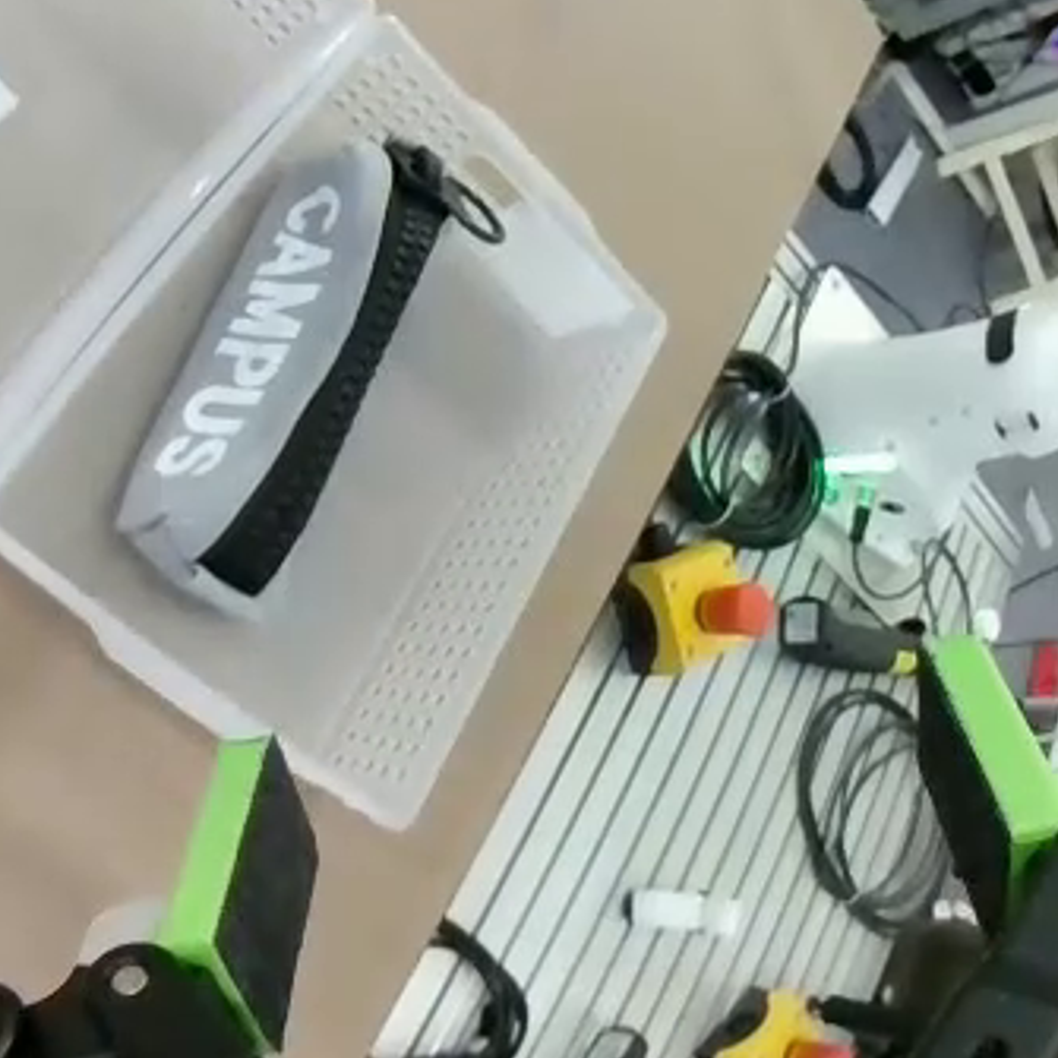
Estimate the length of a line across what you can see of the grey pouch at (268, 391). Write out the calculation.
Physical span: about 20.5 cm
Edge pixels: (154, 564), (428, 151)
Span in the image = sqrt((428 - 154)^2 + (564 - 151)^2) = 496 px
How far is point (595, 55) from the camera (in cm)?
68.6
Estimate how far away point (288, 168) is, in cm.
52.7
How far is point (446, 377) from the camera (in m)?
0.57
